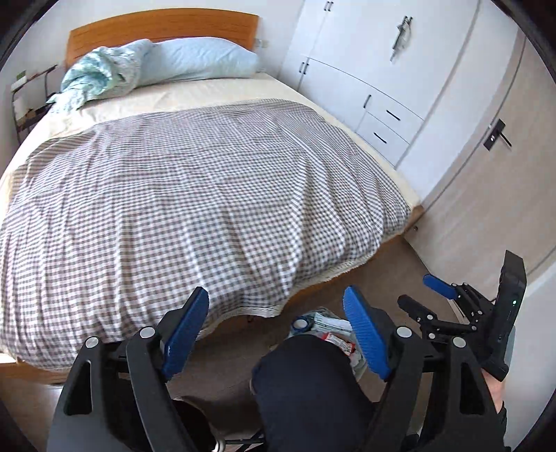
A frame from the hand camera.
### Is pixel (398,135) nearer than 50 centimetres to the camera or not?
no

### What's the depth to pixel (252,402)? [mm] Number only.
552

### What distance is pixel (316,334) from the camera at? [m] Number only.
0.586

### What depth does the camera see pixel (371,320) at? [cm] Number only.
8.7

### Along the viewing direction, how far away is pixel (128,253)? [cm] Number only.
29.9

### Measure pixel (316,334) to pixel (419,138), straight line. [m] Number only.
1.276

